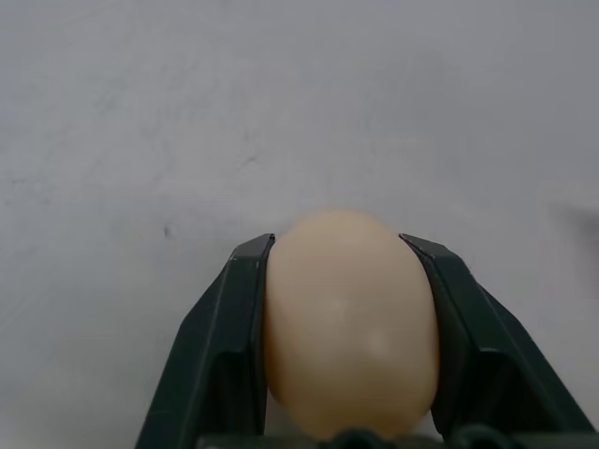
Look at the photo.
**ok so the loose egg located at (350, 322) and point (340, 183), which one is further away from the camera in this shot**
Point (340, 183)

